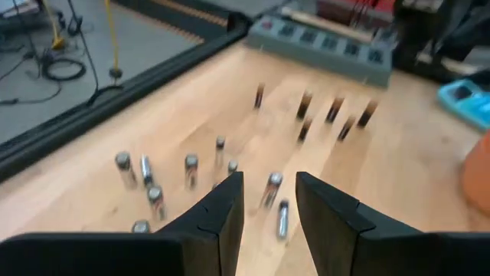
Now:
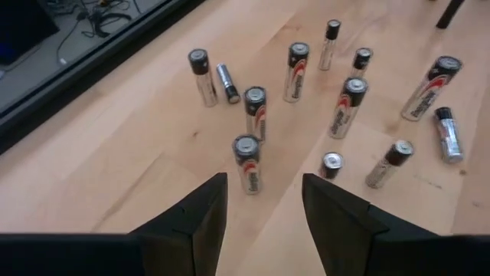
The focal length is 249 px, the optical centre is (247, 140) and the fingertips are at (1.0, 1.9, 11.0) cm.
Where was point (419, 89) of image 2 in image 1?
[266, 190]
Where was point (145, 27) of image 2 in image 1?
[89, 120]
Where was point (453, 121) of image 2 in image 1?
[287, 210]
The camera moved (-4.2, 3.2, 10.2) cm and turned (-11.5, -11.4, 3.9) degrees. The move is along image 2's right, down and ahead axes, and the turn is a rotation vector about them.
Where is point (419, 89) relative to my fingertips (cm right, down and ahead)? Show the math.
In image 1: (266, 190)
Lens distortion: small
With the camera's turn undone = (266, 190) rotated by (11.5, 11.4, -3.9) degrees = (318, 137)
Shift in x = 318 - 419 = -101 px
Pixels from centre = 318 - 247 = 71 px
Depth = (focal length * move right - pixels from centre * move ahead) / shift = (249 * (-4.2) - 71 * 10.2) / (-101) = (-1045.8 - 724.2) / (-101) = -1770 / (-101) = 17.5 cm
Right of the camera ~ 12.3 cm
Down from the camera ~ -3.6 cm
From the fingertips = (right, down, depth) - fingertips = (12.3, -3.6, 17.5) - (1.0, 1.9, 11.0) = (11.3, -5.5, 6.5) cm
Would the fingertips close on that exact spot? no
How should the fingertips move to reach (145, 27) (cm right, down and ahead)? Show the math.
In image 1: (89, 120)
Lens distortion: small
With the camera's turn undone = (89, 120) rotated by (11.5, 11.4, -3.9) degrees = (145, 81)
Shift in y = 81 - 27 = 54 px
Pixels from centre = 81 - 140 = -59 px
Depth = (focal length * move down - pixels from centre * move ahead) / shift = (249 * 3.2 - (-59) * 10.2) / 54 = (796.8 - (-601.8)) / 54 = 1398.6 / 54 = 25.9 cm
Right of the camera ~ -10.7 cm
Down from the camera ~ -11.9 cm
From the fingertips = (right, down, depth) - fingertips = (-10.7, -11.9, 25.9) - (1.0, 1.9, 11.0) = (-11.7, -13.8, 14.9) cm
Would the fingertips close on that exact spot? no
